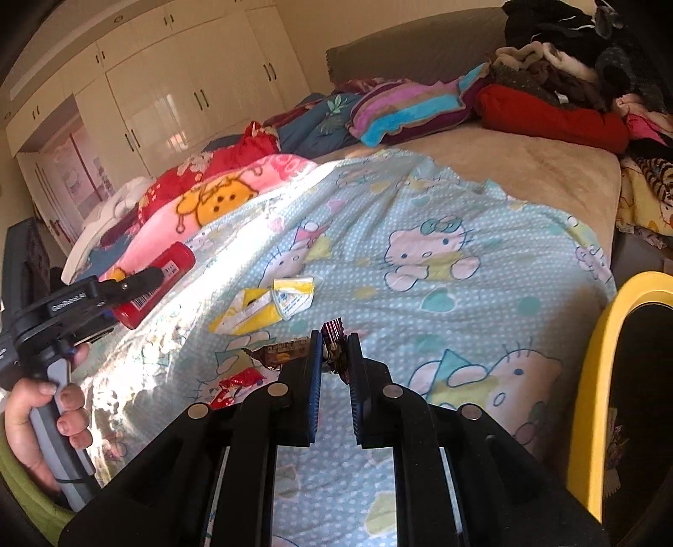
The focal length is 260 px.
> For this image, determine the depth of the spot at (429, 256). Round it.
Around 25 centimetres.
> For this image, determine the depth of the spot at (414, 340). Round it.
Around 18 centimetres.
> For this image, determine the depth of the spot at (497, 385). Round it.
Around 13 centimetres.
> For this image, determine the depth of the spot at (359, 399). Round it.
Around 8 centimetres.
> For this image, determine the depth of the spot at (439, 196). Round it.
Around 32 centimetres.
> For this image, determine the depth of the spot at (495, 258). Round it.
Around 21 centimetres.
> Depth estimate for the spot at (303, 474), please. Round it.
Around 13 centimetres.
